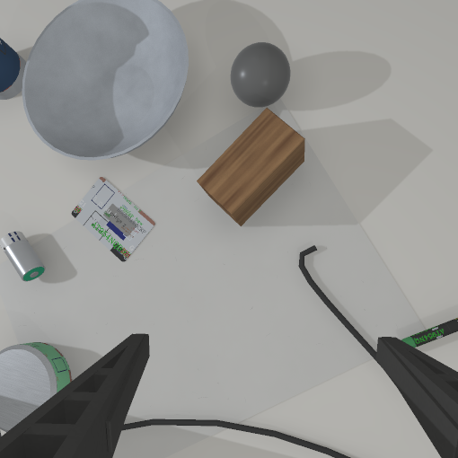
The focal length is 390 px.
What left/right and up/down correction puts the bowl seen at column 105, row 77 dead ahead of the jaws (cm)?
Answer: 14.7 centimetres to the left, 14.0 centimetres up
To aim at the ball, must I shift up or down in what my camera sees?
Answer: Up
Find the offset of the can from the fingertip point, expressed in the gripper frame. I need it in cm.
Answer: 20.5 centimetres to the left, 16.0 centimetres down, 23.3 centimetres forward
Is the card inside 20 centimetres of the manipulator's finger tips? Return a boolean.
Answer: False
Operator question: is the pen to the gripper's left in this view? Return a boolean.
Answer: False
